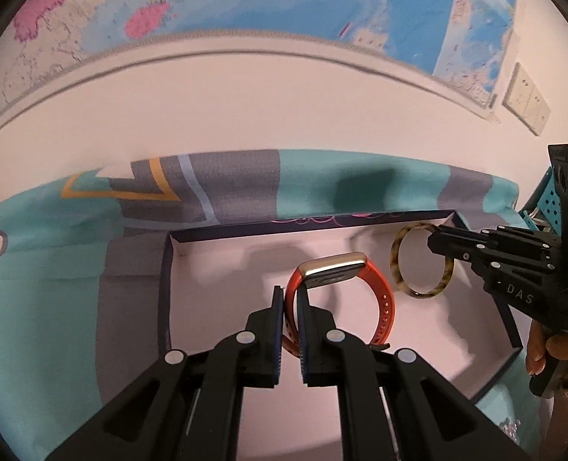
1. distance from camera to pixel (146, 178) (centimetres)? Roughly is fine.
18
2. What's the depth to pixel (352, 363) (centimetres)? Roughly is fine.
6
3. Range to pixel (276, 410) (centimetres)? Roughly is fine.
11
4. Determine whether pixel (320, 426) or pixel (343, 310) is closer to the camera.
pixel (320, 426)
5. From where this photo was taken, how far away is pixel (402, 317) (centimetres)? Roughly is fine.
16
